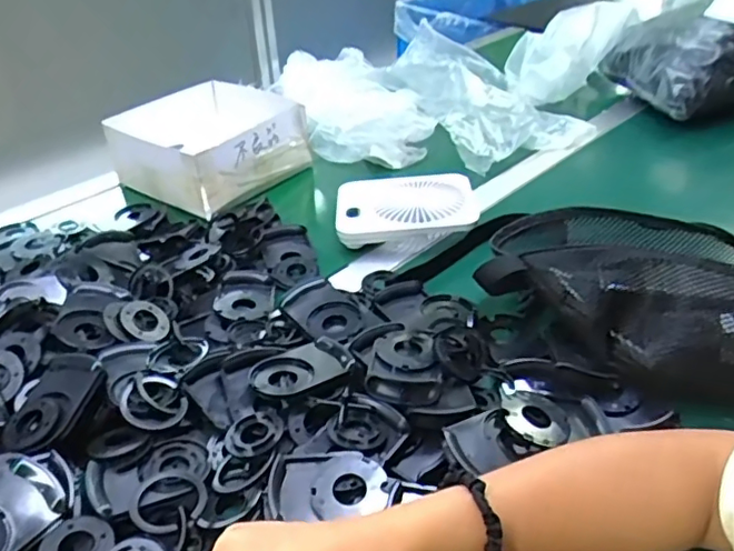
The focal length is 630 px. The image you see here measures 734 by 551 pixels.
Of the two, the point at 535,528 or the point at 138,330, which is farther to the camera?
the point at 138,330

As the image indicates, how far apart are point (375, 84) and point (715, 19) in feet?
1.762

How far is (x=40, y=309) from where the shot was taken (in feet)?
1.893

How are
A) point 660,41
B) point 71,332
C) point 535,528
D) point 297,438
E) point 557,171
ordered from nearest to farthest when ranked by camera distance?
point 535,528 → point 297,438 → point 71,332 → point 557,171 → point 660,41

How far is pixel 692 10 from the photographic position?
1.027m

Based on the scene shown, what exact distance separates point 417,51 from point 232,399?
777 millimetres

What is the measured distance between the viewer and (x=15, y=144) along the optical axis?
1.674 m

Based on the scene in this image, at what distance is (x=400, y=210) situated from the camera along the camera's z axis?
0.746 m

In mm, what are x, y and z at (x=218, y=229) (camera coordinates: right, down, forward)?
(-181, -56, 771)

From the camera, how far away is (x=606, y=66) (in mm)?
1118

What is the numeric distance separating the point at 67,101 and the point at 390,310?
54.44 inches

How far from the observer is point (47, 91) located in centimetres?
162.5

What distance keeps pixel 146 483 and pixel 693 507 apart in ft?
1.186

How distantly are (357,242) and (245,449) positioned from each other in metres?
0.315

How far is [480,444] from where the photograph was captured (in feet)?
1.486

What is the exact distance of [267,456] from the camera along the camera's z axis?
1.512 ft

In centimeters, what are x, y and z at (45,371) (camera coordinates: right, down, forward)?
(-26.8, 8.0, 52.7)

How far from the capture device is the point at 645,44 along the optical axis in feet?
3.382

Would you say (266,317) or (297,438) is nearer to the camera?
(297,438)

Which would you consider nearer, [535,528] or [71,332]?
[535,528]

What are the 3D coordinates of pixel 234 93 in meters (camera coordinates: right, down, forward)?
(-0.205, -0.281, 0.976)

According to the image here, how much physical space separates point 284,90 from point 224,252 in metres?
0.455

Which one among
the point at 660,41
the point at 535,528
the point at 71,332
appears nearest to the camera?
the point at 535,528
